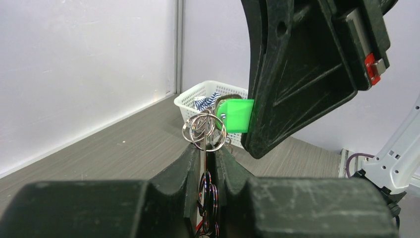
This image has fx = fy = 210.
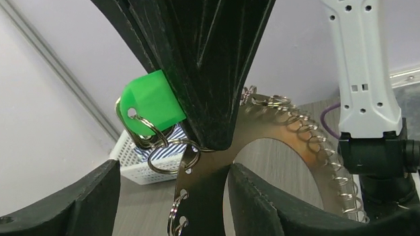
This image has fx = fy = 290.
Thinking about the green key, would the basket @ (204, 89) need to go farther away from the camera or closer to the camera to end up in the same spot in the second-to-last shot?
closer
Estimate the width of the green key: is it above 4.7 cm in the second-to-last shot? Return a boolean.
False
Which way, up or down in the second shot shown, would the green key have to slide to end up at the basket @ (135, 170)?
down
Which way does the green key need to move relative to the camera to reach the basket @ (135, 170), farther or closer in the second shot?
farther
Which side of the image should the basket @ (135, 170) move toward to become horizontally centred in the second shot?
right
